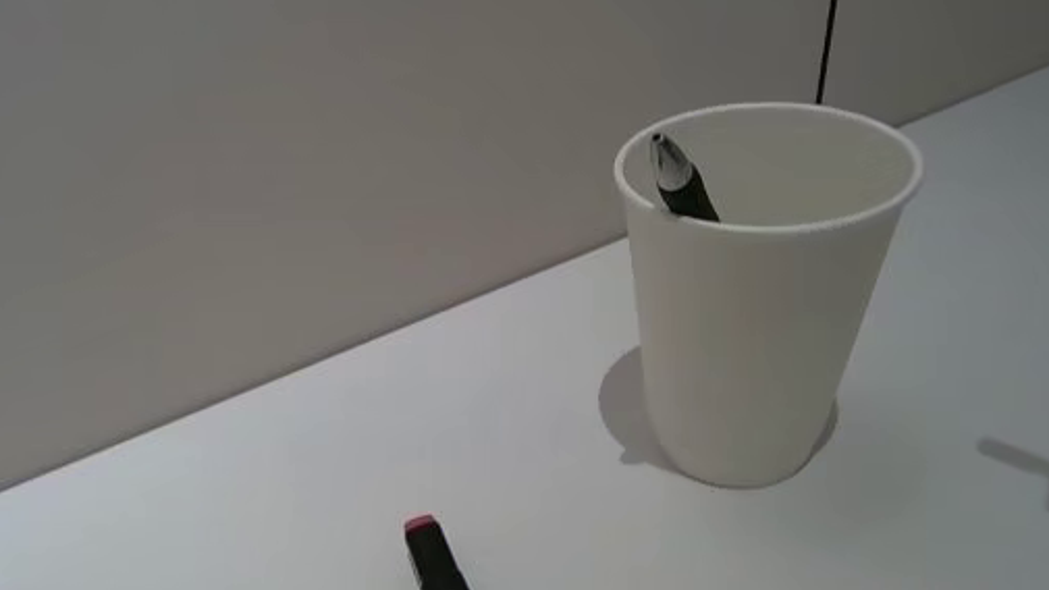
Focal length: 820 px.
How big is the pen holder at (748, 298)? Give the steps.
True size ≈ 12.2 cm
Opposite edges: (662, 447), (793, 105)
Size in the image = √((793 − 662)² + (447 − 105)²) = 366 px
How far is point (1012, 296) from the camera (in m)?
0.36
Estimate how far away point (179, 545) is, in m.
0.29
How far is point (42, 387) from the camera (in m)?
0.33
